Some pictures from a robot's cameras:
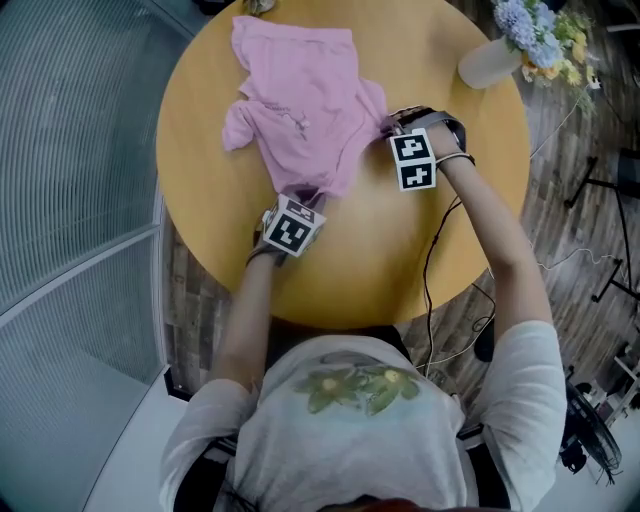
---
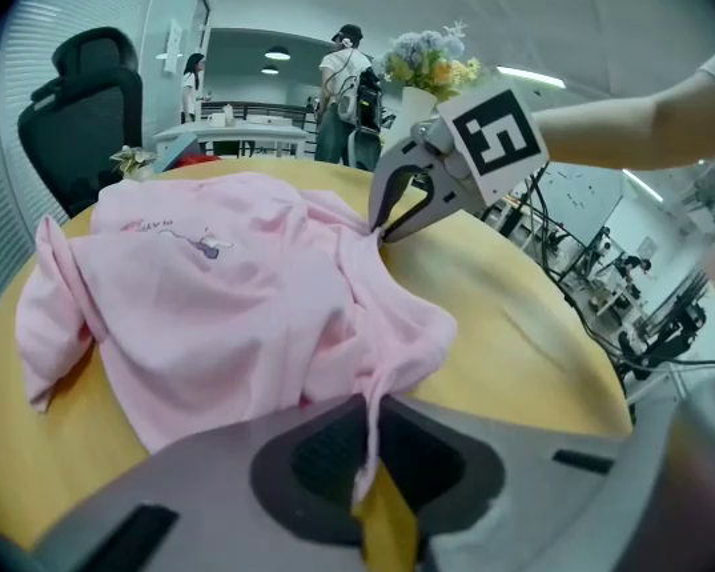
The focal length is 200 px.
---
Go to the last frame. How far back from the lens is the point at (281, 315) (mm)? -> 114
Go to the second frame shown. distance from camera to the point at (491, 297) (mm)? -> 228
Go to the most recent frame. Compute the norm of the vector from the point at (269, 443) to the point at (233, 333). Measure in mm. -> 70
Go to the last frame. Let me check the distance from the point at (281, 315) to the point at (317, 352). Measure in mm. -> 30
